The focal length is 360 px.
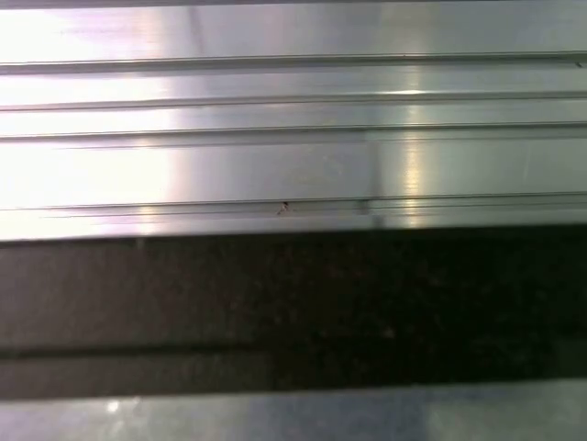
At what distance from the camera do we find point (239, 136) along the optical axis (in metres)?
0.195

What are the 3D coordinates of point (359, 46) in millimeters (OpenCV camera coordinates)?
(36, -96, 195)

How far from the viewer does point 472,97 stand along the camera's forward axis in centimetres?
19.4

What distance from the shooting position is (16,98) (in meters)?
0.195

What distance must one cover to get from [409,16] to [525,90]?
0.074 meters

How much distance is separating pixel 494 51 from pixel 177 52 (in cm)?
17.2

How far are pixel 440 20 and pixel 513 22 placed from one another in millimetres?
40

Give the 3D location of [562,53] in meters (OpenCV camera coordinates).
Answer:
(0.147, -0.093, 0.196)

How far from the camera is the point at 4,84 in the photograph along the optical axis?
0.195 m

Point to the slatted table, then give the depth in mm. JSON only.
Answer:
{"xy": [293, 111], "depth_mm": 195}

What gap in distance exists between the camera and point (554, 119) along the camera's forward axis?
0.194 m

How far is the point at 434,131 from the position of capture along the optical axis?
0.194 m

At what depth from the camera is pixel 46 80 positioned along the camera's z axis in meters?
0.195

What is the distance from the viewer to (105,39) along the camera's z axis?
7.66 inches

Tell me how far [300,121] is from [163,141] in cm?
7.4
